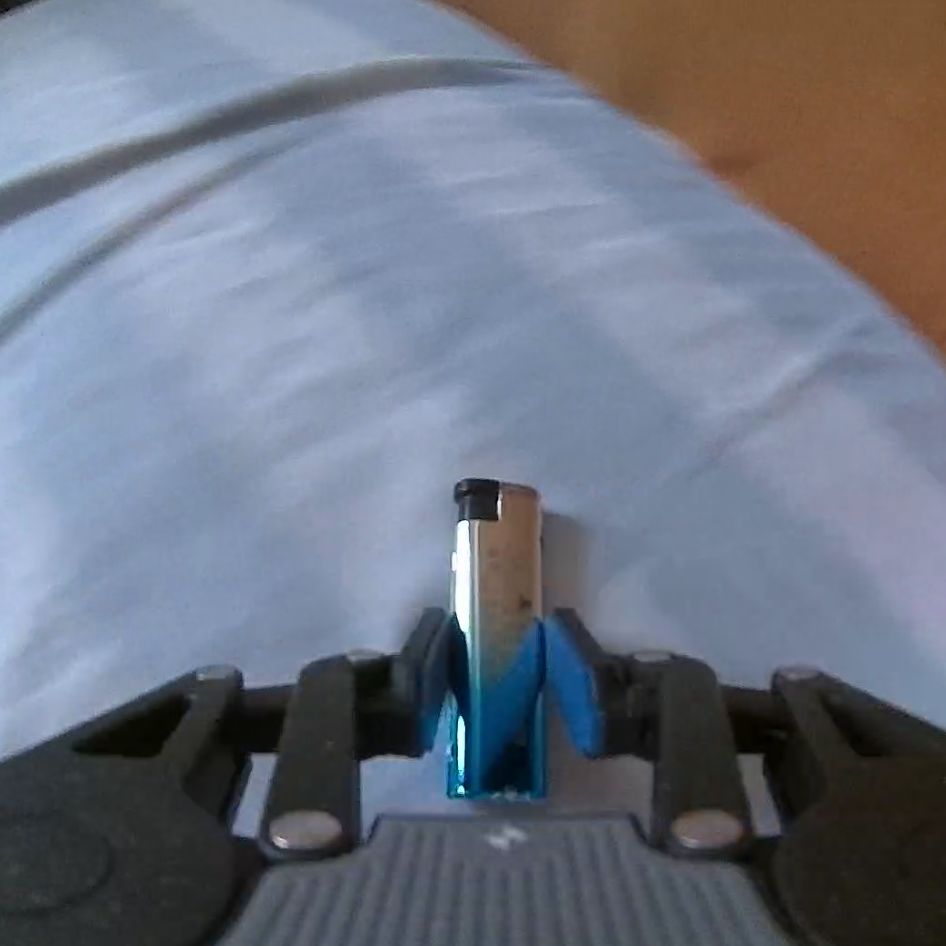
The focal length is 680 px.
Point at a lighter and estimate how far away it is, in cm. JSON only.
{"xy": [495, 712], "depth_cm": 12.8}
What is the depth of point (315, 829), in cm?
5.6
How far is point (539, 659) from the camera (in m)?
0.134
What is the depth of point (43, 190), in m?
0.228
